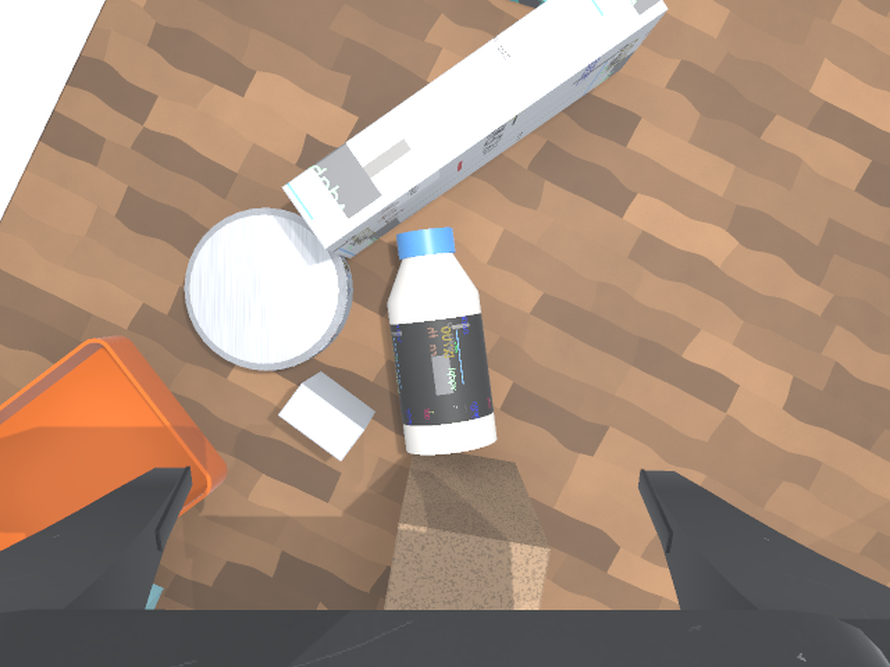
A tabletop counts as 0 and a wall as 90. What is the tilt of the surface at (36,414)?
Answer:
about 0 degrees
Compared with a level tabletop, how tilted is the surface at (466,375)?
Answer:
about 31 degrees
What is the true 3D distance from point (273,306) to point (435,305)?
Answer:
about 85 millimetres
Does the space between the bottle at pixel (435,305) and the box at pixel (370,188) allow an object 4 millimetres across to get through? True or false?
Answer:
true
